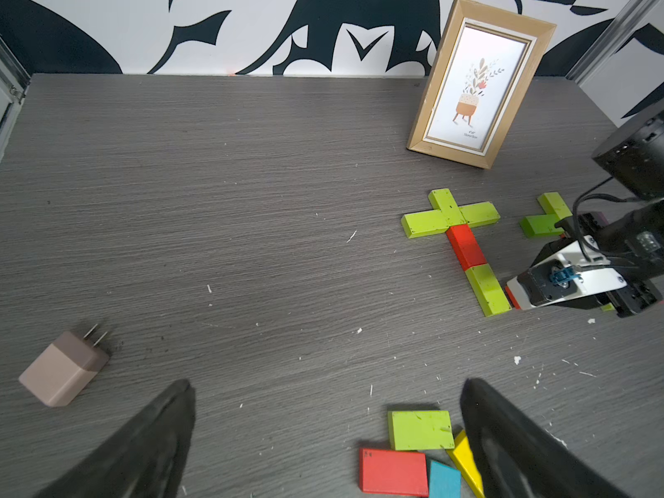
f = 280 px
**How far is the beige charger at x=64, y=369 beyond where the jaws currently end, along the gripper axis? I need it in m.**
0.106 m

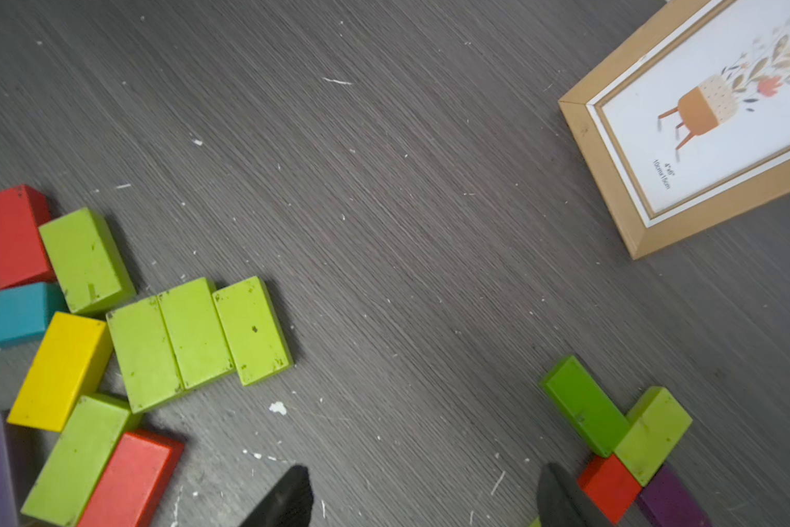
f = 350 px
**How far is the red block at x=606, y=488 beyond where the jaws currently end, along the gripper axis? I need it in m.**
0.080 m

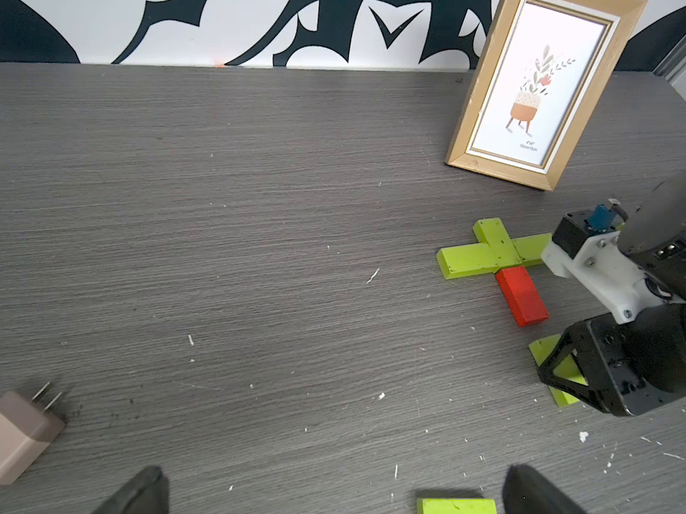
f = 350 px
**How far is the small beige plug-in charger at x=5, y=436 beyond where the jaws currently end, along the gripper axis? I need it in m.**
0.111 m

